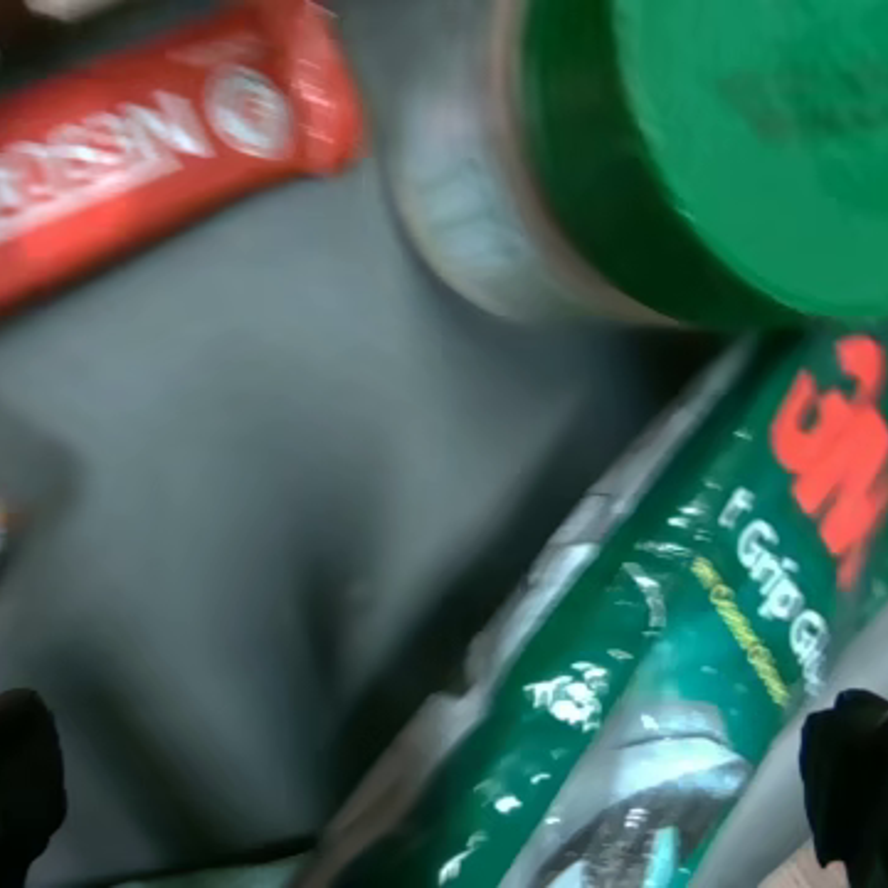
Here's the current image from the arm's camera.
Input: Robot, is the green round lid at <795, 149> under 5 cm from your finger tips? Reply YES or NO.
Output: NO
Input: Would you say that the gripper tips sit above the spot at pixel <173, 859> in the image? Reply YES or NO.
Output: YES
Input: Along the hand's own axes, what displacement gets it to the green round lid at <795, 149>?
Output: 4.0 cm to the right / 6.3 cm up / 2.4 cm forward
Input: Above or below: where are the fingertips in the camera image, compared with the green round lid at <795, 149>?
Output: below
